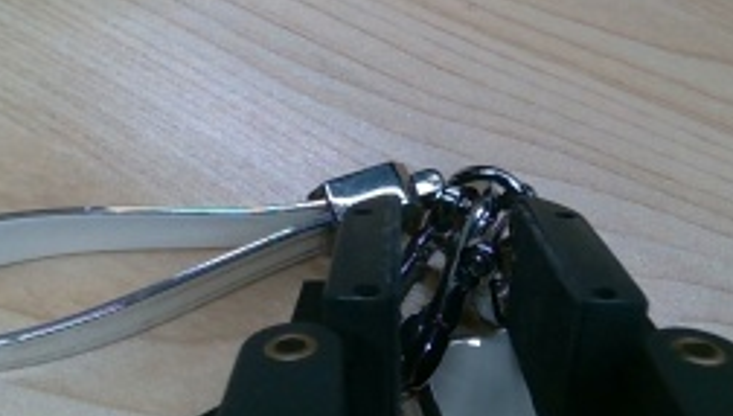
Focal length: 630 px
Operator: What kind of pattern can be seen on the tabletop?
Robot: The tabletop has a streaky wood-grain pattern.
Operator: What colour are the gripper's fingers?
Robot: The gripper's fingers are black.
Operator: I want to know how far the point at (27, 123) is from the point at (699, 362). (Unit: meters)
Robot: 0.121 m
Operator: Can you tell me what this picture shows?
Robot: A gripper's two fingers are positioned around a bunch of shiny metal rings and clasps attached to a looped strap on a table.
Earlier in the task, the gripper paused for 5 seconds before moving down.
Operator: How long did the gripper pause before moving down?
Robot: 5 seconds
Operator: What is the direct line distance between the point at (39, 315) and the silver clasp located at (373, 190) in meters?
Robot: 0.062 m
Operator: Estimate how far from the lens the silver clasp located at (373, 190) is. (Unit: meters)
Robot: 0.100 m
